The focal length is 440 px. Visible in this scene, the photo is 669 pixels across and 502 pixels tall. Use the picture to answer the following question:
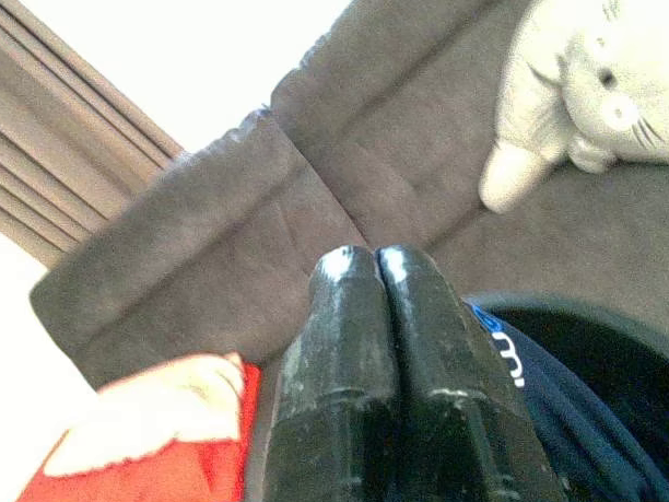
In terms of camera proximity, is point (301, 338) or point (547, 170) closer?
point (301, 338)

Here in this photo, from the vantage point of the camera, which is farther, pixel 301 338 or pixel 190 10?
pixel 190 10

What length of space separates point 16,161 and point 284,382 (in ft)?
4.67

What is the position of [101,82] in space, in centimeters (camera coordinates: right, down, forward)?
(-58.0, -41.9, 108.5)

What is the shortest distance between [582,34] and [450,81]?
235mm

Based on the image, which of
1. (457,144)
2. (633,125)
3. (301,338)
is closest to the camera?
(301,338)

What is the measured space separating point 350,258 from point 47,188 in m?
1.40

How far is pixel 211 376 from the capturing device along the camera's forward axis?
0.95 metres

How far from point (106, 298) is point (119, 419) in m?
0.30

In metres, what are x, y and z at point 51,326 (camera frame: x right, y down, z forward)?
(-0.731, 0.195, 1.131)

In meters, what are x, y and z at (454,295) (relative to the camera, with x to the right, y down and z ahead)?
(0.020, 0.008, 0.075)

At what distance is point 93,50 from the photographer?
105.4cm

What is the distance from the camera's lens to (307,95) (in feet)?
2.93

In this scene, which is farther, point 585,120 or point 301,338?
point 585,120

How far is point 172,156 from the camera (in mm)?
1188

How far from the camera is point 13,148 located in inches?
46.11

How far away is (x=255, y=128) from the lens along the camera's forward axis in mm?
929

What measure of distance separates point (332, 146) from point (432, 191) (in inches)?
8.82

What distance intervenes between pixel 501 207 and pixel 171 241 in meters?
0.69

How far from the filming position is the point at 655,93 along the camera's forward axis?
21.82 inches

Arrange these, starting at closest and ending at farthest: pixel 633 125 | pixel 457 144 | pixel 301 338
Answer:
pixel 301 338 < pixel 633 125 < pixel 457 144

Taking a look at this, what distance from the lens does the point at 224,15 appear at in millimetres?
983

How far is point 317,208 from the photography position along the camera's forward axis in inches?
36.45
